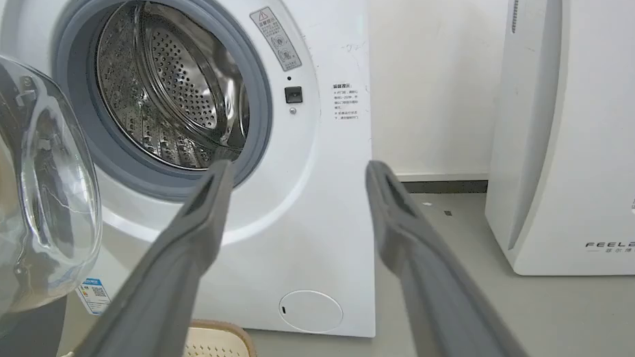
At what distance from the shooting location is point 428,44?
83.7 cm

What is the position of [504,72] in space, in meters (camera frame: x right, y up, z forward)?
(0.377, 0.214, 0.686)

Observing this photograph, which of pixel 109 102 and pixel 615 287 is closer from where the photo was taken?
pixel 109 102

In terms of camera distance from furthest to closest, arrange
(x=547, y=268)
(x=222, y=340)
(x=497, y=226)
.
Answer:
(x=497, y=226) → (x=547, y=268) → (x=222, y=340)

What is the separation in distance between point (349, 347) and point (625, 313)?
511 mm

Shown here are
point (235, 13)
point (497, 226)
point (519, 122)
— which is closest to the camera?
point (235, 13)

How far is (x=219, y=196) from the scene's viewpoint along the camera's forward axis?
95mm

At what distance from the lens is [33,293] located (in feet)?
0.878

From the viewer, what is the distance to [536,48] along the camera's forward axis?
0.553m

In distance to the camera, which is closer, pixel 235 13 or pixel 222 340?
pixel 235 13

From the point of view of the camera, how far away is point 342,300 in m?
0.591

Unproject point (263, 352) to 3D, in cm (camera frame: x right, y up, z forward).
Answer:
(-10.3, -32.5, 64.8)

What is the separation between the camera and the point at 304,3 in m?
0.360

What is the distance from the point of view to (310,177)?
1.553 ft

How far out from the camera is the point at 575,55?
49.7 cm

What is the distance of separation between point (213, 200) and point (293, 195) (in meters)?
0.410

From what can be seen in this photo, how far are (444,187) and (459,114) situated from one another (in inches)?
8.94

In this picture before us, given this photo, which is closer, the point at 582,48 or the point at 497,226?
the point at 582,48

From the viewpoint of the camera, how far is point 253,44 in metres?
0.406

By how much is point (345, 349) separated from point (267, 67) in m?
0.523

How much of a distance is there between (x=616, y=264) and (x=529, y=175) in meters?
0.260

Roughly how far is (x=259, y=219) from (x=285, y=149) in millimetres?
133

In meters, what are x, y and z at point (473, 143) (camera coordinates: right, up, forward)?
(0.427, 0.099, 0.947)
